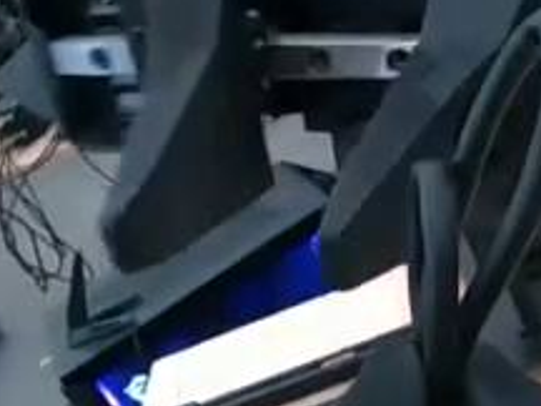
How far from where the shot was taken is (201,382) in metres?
0.774

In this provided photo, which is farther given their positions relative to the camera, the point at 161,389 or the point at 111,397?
the point at 111,397

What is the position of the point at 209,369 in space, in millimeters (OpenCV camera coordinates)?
(-57, 161, 786)

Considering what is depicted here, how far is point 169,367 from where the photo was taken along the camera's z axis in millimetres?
825

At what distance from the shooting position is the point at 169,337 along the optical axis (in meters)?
1.300

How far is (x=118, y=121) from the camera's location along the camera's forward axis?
0.231m

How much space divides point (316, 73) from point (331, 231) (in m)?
0.078

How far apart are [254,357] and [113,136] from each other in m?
0.562

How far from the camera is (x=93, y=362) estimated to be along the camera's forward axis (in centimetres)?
128.5

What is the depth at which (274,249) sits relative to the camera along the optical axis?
1.292m

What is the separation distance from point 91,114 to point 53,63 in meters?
0.017

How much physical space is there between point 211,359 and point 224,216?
64.8 cm

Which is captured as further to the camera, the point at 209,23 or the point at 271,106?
the point at 271,106

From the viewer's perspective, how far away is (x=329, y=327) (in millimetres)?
753

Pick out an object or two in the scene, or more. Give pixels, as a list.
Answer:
- black cable (507,136)

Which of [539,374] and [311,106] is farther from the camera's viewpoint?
[539,374]

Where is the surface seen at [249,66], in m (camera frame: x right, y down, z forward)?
(-0.004, -0.031, 0.191)

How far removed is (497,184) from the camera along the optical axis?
6.45 inches
